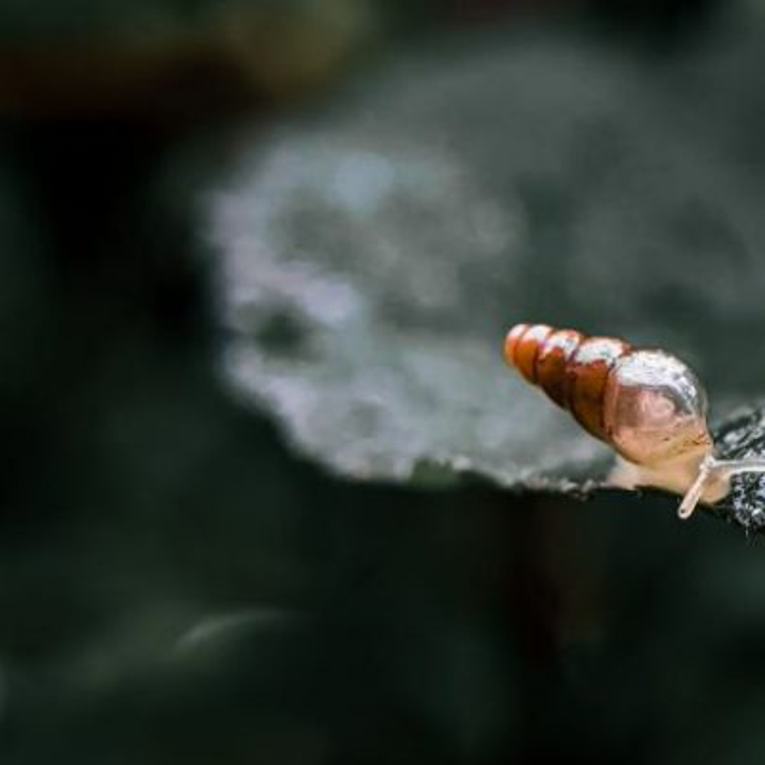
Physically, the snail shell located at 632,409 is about 1.1 cm in length.
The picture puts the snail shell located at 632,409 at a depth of 8.8 cm.
